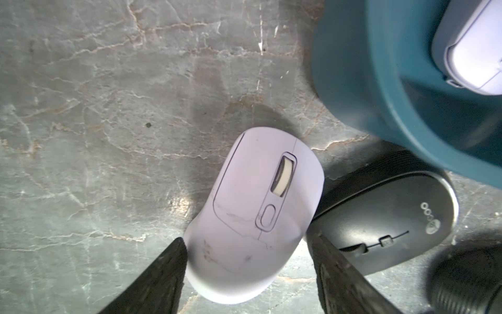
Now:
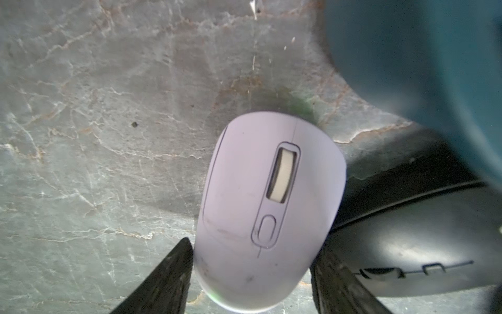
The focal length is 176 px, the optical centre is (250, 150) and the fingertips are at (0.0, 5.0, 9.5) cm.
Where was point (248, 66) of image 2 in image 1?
[254, 87]
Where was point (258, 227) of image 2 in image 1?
[262, 213]
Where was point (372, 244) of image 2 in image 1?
[343, 226]
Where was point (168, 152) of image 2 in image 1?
[177, 152]
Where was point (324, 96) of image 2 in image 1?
[307, 114]
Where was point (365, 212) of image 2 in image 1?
[337, 201]
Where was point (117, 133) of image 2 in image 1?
[128, 131]
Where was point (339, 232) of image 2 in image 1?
[319, 219]
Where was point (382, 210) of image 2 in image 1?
[349, 198]
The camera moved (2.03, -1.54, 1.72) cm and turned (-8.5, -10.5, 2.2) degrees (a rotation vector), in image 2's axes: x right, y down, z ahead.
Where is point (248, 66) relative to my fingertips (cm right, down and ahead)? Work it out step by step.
Same point in image 1: (254, 87)
Lens distortion: small
Without the rotation = (254, 87) rotated by (8.5, 10.5, -2.2) degrees = (285, 53)
Parallax in x = 285 - 248 = 37 px
Pixels from centre = 285 - 250 = 35 px
Depth = (focal length * move right - pixels from centre * move ahead) / parallax = (176 * 2.03 - 35 * 1.72) / 37 = (357.28 - 60.2) / 37 = 297.08 / 37 = 8.0 cm
Right of the camera ~ -0.1 cm
Down from the camera ~ -3.6 cm
Offset = (right, down, depth) - fingertips = (-0.1, -3.6, 8.0) - (0.0, 5.0, 9.5) = (-0.1, -8.6, -1.5) cm
Between the fingers? no
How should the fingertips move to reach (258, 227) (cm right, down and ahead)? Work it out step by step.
Same point in image 1: (262, 213)
Lens distortion: small
Without the rotation = (262, 213) rotated by (8.5, 10.5, -2.2) degrees = (296, 185)
Parallax in y = 185 - 227 = -42 px
Pixels from centre = 185 - 150 = 35 px
Depth = (focal length * move down - pixels from centre * move ahead) / parallax = (176 * (-1.54) - 35 * 1.72) / (-42) = (-271.04 - 60.2) / (-42) = -331.24 / (-42) = 7.9 cm
Right of the camera ~ 0.4 cm
Down from the camera ~ 3.2 cm
Offset = (right, down, depth) - fingertips = (0.4, 3.2, 7.9) - (0.0, 5.0, 9.5) = (0.4, -1.8, -1.6) cm
Between the fingers? no
